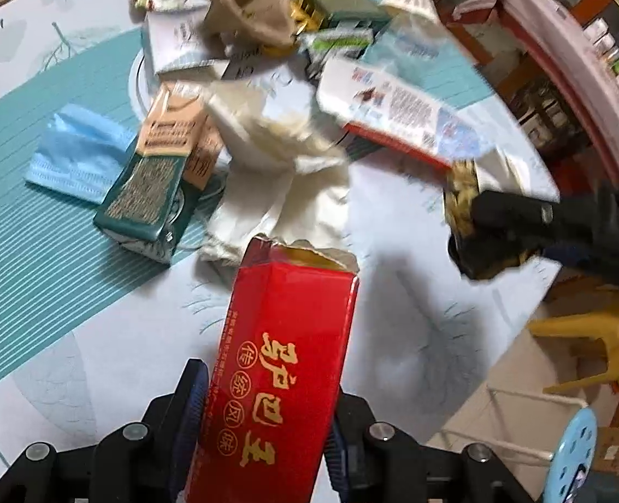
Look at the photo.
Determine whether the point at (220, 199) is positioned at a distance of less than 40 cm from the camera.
yes
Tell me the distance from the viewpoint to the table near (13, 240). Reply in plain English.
By my estimate, the table near (13, 240) is 15.4 cm from the camera.
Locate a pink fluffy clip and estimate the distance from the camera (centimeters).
I'd need a view that shows the pink fluffy clip, and this one doesn't.
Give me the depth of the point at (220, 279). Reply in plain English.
The camera sees the point at (220, 279) at a depth of 19.0 cm.
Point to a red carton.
(281, 399)
